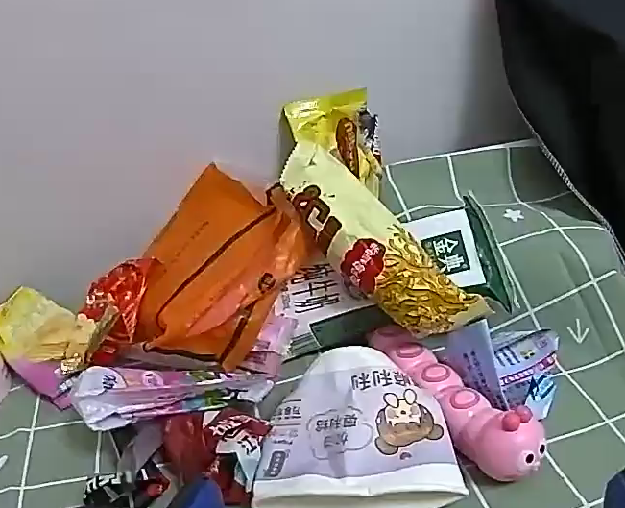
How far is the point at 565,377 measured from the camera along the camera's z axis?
0.271 metres

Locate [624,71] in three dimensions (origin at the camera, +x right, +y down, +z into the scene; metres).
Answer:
(0.156, -0.101, 0.265)

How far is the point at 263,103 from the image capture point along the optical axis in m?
0.330

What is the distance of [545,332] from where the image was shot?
275 mm

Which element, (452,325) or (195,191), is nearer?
(452,325)

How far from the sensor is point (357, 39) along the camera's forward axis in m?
0.328

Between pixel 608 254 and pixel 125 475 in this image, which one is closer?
pixel 125 475

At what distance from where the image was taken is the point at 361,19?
12.73 inches

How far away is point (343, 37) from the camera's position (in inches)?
12.83

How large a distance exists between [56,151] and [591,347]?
0.304m

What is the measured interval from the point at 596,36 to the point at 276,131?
7.26 inches

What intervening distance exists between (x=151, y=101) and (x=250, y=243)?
99 mm

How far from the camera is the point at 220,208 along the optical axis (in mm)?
346

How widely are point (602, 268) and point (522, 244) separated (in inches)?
1.78

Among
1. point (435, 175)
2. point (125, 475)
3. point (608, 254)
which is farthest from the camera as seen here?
point (435, 175)

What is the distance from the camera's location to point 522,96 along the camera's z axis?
30.3 cm

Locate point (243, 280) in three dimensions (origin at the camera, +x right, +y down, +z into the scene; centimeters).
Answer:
(-3.8, 1.4, 32.2)
